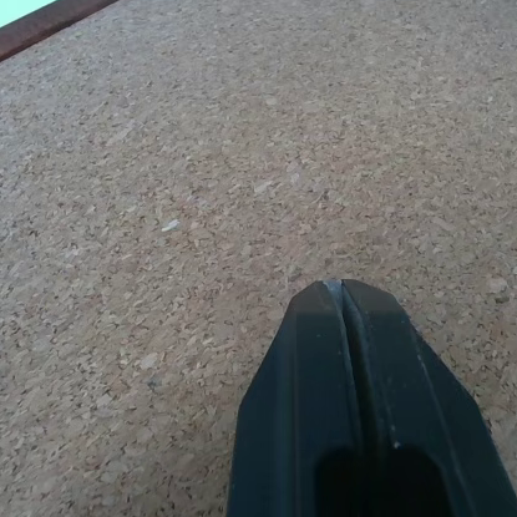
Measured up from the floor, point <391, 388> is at 30 mm.
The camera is 95 mm above the floor.
